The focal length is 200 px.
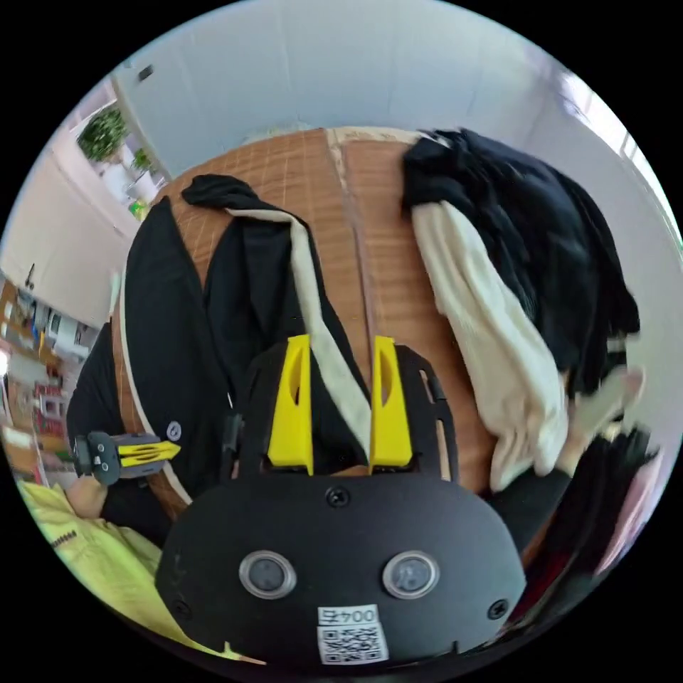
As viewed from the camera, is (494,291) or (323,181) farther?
(323,181)

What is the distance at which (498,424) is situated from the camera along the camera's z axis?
24.4 cm

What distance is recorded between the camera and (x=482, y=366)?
26.3cm

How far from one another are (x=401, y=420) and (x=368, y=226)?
0.374m

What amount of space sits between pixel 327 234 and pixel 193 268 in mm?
291

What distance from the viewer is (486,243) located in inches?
12.21

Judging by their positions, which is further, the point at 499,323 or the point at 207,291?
the point at 207,291

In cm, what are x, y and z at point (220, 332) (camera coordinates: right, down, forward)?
(-21.2, -2.7, 30.6)

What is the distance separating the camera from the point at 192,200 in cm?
39.8

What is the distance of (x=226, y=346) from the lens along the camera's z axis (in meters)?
0.301

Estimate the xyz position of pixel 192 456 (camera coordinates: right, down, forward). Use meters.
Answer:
(-0.270, 0.193, 0.266)

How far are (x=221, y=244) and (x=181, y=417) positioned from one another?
0.349 m

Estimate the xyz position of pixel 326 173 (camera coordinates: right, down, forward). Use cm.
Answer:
(-4.2, -43.0, 38.1)

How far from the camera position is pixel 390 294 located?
31.8 centimetres

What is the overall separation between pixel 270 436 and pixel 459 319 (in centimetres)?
29.3

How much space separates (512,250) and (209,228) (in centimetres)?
69.0

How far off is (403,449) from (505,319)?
287 mm

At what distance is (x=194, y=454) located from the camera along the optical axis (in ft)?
0.877

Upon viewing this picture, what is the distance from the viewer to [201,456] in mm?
266

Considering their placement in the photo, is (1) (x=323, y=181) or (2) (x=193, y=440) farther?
(1) (x=323, y=181)

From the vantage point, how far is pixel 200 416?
282mm
